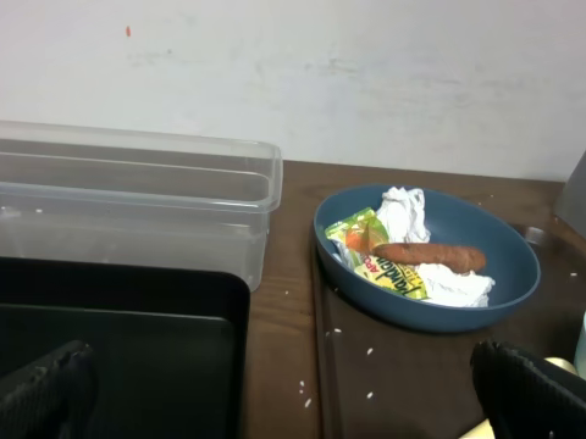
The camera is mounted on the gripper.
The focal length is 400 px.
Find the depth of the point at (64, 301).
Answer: Roughly 31.2 centimeters.
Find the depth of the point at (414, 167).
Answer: Roughly 63.3 centimeters.
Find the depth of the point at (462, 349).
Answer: Roughly 32.0 centimeters.
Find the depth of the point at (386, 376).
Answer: Roughly 29.0 centimeters.
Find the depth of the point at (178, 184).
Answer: Roughly 41.6 centimeters.
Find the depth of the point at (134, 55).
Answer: Roughly 53.4 centimeters.
